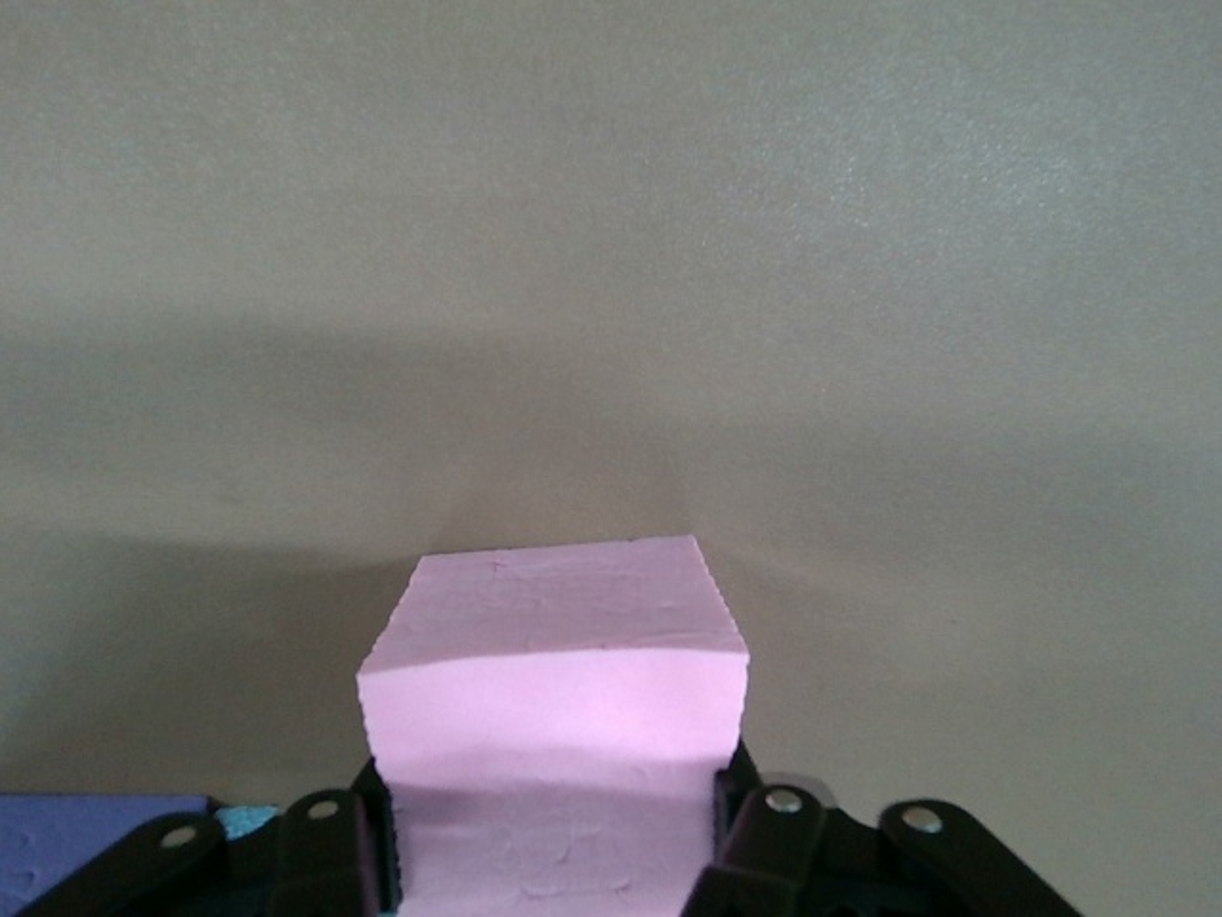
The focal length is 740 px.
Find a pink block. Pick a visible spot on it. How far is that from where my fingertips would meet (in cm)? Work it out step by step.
Where the fingertips would meet: pixel (567, 730), depth ≈ 16.4 cm
Pink block: pixel (554, 692), depth ≈ 11.6 cm
Forward = object depth - fingertip depth = 11.6 - 16.4 = -4.8 cm
Right of the fingertips ≈ 0.1 cm
Down from the fingertips ≈ -2.3 cm
Total distance = sqrt(forward^2 + right^2 + down^2) = sqrt((-4.8)^2 + 0.1^2 + (-2.3)^2) = 5.3 cm
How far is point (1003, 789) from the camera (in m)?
0.195
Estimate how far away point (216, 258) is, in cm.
15.3
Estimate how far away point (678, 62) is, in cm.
14.8
